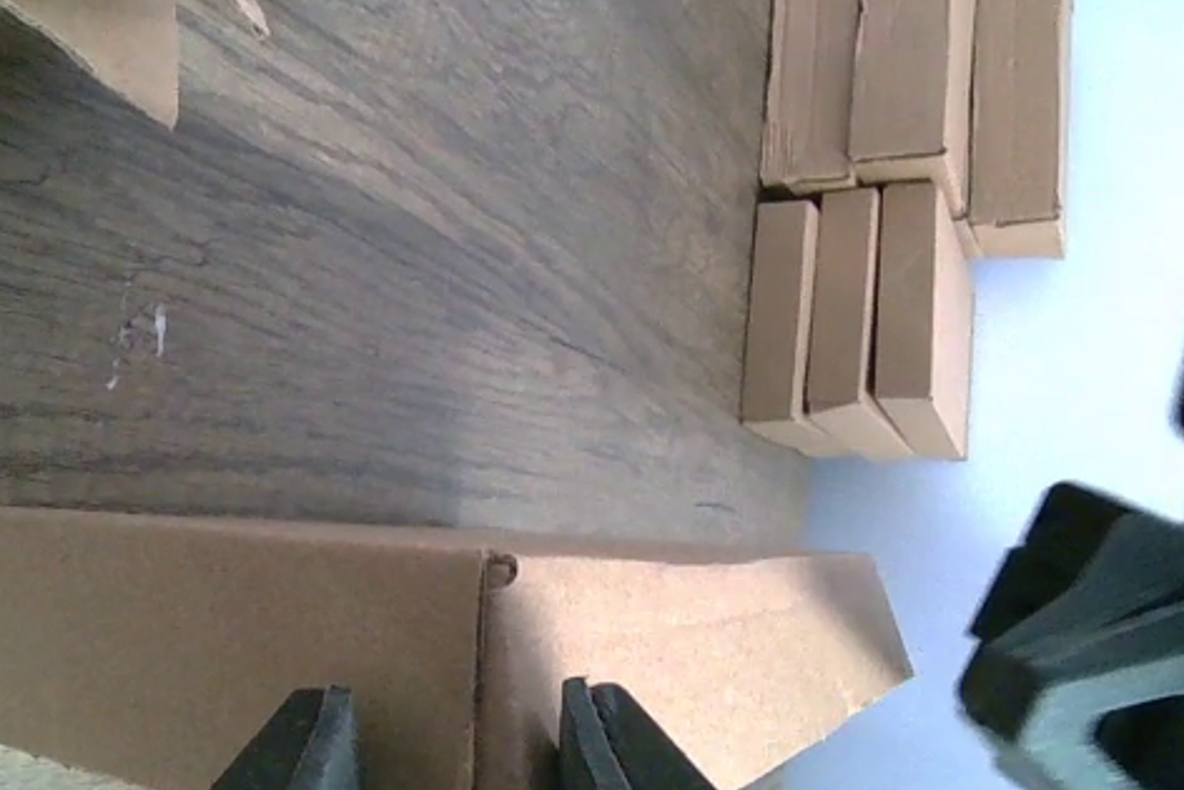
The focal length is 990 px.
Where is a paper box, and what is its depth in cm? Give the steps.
Location: (806, 99)
Edges: (771, 45), (853, 48)
Size in pixels = √((853 - 771)² + (48 - 45)²) = 82 px
Real size ≈ 4.9 cm
Depth = focal length · real size / size in pixels = 990 · 4.9 / 82 = 59.2 cm
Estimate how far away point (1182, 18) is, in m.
0.694
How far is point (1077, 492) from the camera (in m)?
0.231
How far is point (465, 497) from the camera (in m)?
0.332
